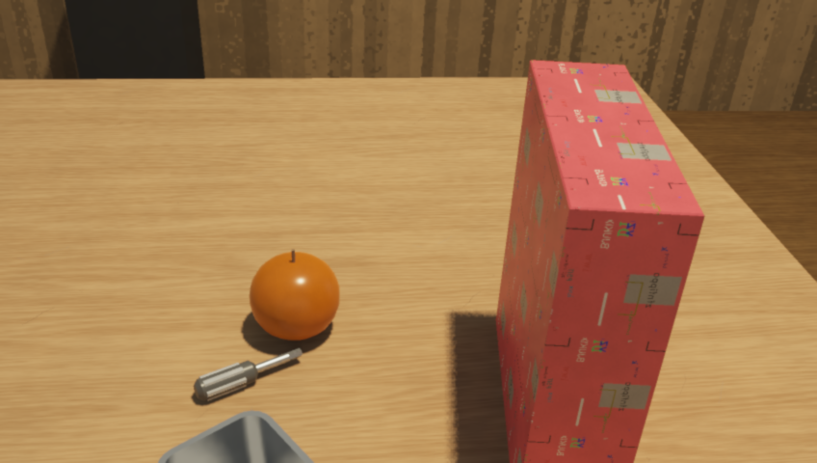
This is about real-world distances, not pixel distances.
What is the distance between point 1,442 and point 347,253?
0.976 feet

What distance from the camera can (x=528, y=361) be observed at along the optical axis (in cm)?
44.6

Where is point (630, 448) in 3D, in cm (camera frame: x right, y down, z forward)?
(12.1, 11.7, 43.4)

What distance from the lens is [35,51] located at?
2.87 metres

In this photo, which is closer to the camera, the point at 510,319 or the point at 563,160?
the point at 563,160

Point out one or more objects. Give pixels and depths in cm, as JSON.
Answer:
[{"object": "screwdriver", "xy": [236, 376], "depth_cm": 53.5}]

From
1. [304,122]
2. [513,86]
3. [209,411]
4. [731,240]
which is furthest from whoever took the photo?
[513,86]

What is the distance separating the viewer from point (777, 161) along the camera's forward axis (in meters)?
2.90

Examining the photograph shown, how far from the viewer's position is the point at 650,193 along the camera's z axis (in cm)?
36.6

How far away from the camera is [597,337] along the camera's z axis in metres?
0.39

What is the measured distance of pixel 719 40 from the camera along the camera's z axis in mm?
3092

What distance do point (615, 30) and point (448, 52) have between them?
2.097 feet

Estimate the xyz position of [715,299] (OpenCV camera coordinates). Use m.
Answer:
(0.251, 0.056, 0.652)

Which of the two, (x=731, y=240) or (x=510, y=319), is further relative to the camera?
(x=731, y=240)

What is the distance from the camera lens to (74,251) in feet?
2.20

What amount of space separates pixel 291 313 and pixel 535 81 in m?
0.23

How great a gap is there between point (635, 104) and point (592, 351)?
0.15 m

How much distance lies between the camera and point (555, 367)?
0.40m
